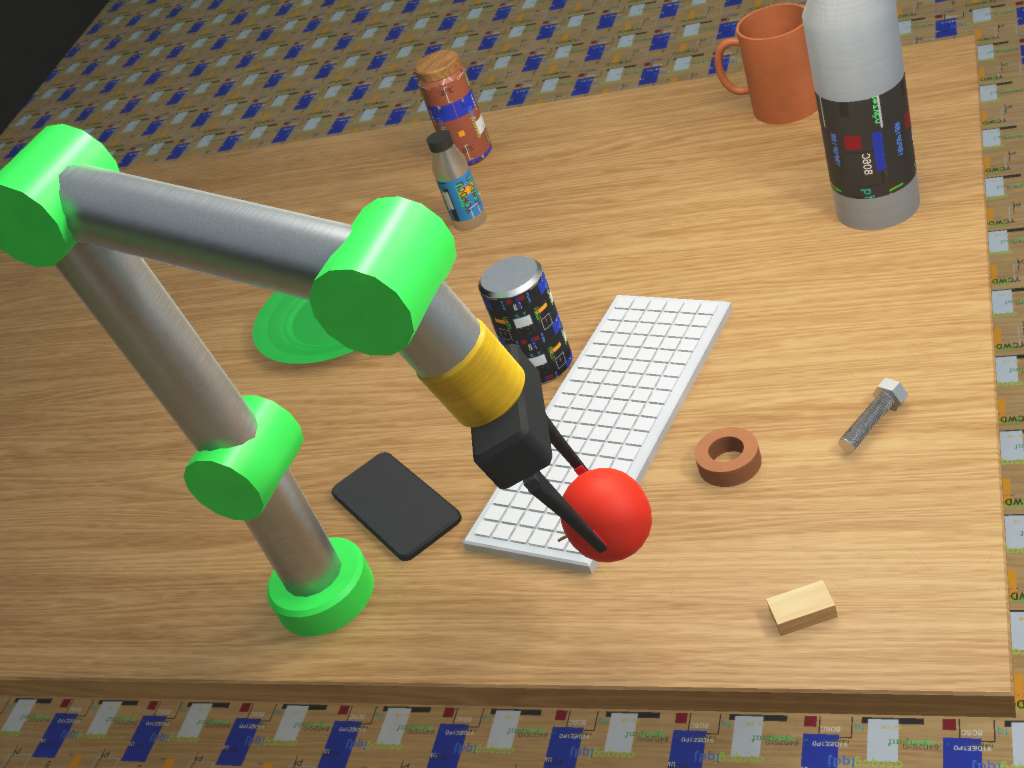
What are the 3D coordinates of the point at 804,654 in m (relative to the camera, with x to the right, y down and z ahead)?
(0.223, 0.206, 0.989)

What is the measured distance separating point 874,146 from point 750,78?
11.96 inches

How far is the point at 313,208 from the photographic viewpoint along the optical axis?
176.9 cm

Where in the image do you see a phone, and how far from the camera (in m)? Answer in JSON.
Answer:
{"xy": [396, 506], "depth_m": 1.244}

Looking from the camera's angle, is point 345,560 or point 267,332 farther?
point 267,332

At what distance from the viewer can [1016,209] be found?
7.717 ft

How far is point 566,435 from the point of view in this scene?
123.5cm

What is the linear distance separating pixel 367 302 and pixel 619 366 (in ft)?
1.71

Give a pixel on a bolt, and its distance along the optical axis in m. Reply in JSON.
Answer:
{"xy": [873, 413], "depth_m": 1.134}

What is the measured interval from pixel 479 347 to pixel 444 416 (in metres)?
0.49

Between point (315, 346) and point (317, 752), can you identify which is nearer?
point (315, 346)

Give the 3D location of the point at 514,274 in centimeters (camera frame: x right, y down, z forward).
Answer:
(0.2, -10.8, 127.6)

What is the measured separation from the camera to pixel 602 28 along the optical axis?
343.8 centimetres

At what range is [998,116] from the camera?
259.0cm

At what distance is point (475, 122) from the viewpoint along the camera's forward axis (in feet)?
5.56

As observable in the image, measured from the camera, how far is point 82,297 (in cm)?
95.9

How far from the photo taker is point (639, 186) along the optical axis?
1564mm

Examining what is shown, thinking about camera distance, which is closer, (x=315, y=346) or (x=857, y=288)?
(x=857, y=288)

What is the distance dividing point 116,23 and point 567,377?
153.19 inches
